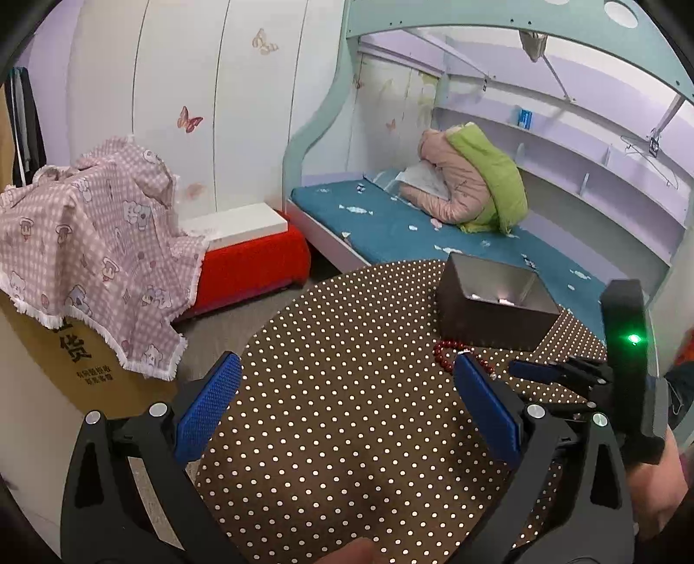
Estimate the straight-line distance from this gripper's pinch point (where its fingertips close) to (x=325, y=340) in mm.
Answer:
147

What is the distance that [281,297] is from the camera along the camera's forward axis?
133.0 centimetres

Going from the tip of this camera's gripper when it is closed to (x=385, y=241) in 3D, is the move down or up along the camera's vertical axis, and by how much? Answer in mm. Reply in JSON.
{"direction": "up", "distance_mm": 184}

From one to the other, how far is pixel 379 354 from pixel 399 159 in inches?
69.46

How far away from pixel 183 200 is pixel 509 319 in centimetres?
134.8

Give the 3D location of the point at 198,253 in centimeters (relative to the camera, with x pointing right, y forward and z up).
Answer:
(-59.8, 94.4, 10.5)

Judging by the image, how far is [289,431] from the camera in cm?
18.8

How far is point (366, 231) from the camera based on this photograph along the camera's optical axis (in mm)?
1108

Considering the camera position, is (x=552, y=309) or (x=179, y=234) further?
(x=179, y=234)

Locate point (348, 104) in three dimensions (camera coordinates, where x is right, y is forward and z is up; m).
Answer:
(0.009, 1.291, 0.999)

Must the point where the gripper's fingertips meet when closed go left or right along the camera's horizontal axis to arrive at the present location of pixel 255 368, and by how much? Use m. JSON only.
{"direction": "left", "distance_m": 0.087}

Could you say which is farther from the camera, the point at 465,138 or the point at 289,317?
the point at 465,138

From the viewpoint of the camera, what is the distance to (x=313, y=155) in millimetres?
1365

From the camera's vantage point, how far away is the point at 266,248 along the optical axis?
113.1 centimetres

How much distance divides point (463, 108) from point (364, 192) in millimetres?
1032

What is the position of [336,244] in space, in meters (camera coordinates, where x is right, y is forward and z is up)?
(-0.046, 1.099, 0.146)

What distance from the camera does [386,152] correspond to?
5.371 ft

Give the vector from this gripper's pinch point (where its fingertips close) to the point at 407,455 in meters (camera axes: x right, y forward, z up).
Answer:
(0.050, 0.048, -0.109)

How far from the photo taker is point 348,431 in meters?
0.19

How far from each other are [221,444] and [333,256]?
3.308ft

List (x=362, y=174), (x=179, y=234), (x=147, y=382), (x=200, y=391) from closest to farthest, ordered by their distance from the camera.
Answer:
(x=200, y=391) < (x=147, y=382) < (x=179, y=234) < (x=362, y=174)

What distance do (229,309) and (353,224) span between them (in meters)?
0.72

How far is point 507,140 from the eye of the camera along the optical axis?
130.4 centimetres

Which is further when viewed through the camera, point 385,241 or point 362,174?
point 362,174

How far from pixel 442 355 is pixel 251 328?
104.0 centimetres

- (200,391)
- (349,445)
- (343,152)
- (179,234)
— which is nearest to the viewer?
(200,391)

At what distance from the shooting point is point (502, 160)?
1141mm
